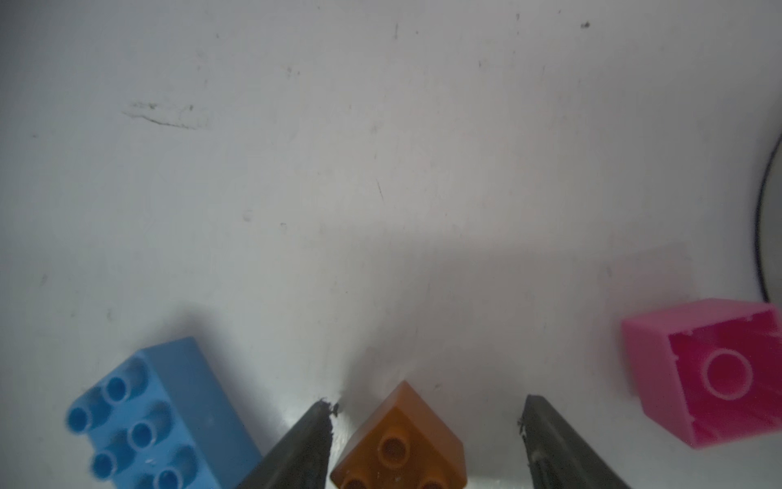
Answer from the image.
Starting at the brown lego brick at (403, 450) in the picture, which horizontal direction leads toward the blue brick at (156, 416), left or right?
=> Left
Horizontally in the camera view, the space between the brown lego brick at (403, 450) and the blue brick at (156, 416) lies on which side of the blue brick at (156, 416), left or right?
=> Right
